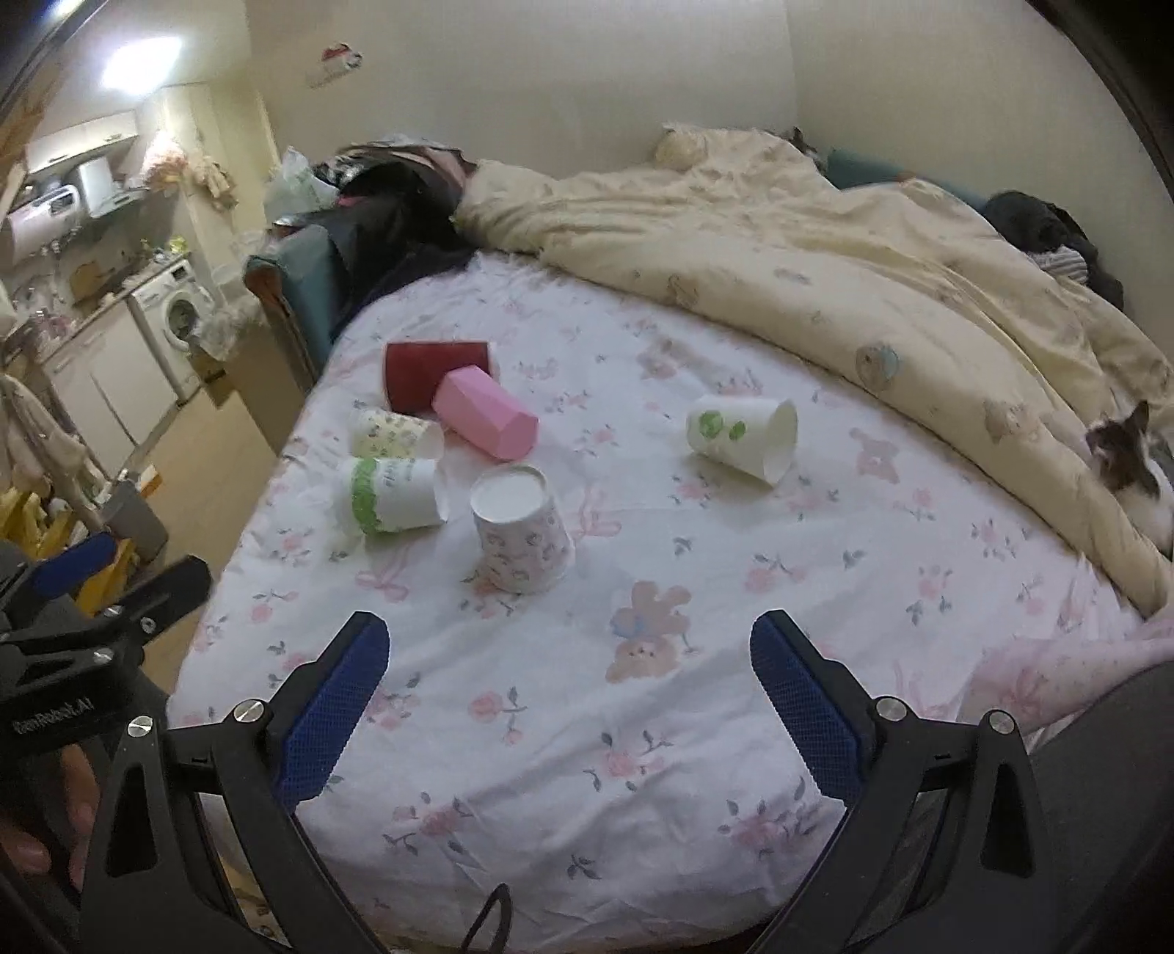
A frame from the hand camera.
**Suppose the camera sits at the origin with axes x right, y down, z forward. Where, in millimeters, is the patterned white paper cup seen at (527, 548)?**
(-26, 39, 289)

